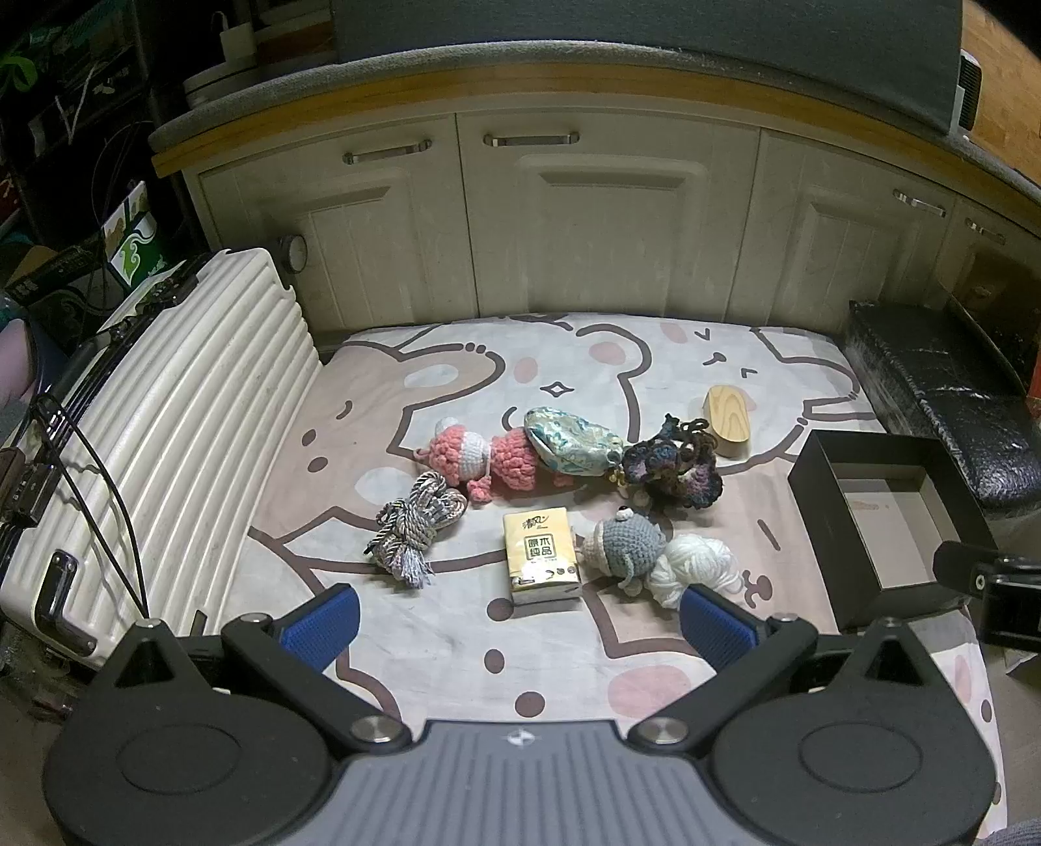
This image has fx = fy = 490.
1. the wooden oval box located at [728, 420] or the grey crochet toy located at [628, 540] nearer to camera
The grey crochet toy is in front.
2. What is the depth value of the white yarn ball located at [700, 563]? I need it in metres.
0.334m or so.
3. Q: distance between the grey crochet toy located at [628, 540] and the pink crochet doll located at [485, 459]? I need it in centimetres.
They're about 15.3cm apart.
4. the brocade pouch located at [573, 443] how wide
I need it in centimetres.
Roughly 9.1cm.
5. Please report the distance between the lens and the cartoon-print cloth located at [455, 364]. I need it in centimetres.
58.7cm, roughly.
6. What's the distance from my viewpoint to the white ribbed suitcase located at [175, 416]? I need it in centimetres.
Approximately 34.4cm.
